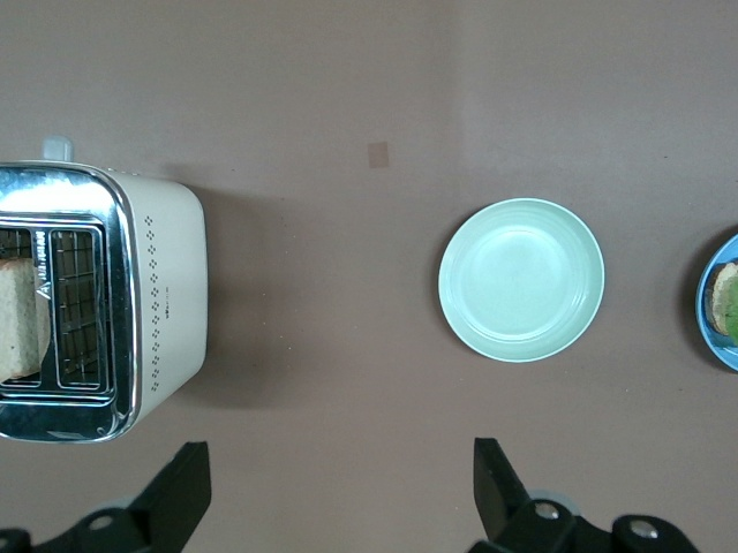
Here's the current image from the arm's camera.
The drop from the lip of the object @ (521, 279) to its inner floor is 12 mm.
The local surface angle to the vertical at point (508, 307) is 88°.
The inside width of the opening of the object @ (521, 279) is 183 mm.
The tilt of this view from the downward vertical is 7°.
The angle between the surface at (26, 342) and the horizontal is 41°.
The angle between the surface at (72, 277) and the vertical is 25°.
